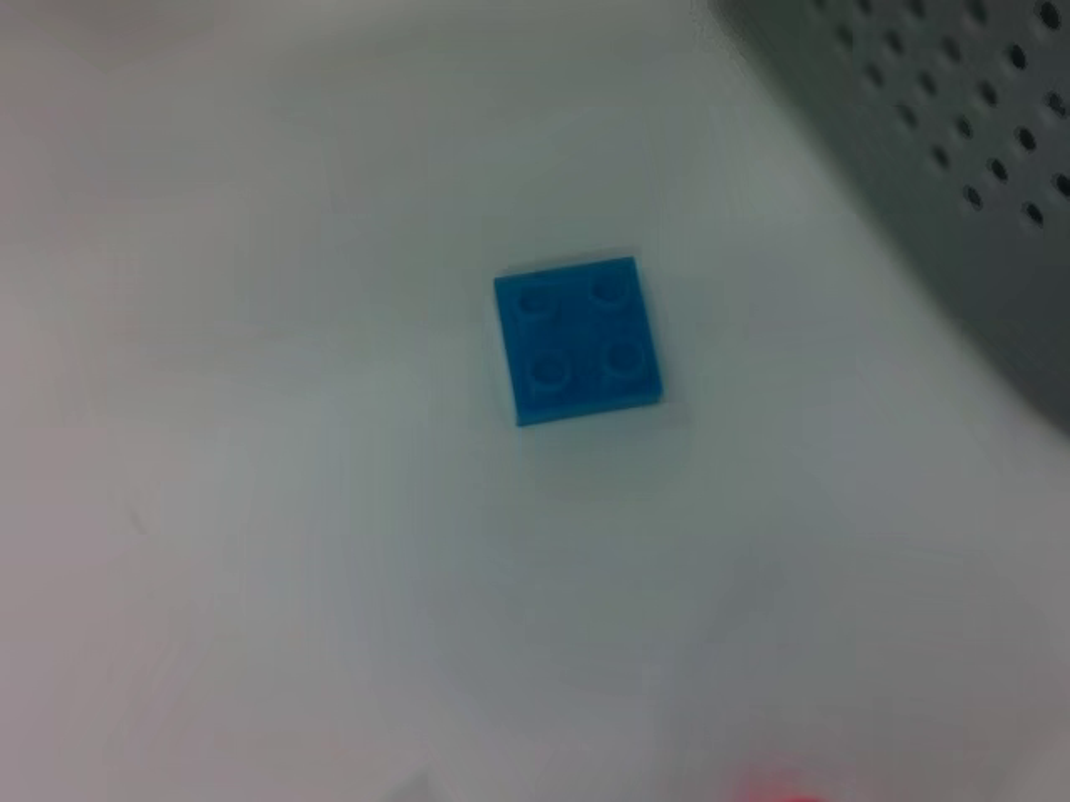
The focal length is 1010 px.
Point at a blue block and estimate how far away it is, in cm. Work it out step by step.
Pixel: (577, 338)
Edge pixels: (566, 267), (591, 414)
Span in pixels = sqrt((591 - 566)^2 + (414 - 267)^2) = 149 px
True span: about 3.3 cm
Depth = focal length * true span / span in pixels = 1010 * 3.3 / 149 = 22.4 cm
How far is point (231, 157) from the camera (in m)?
0.23
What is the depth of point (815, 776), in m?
0.20
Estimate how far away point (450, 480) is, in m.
0.21
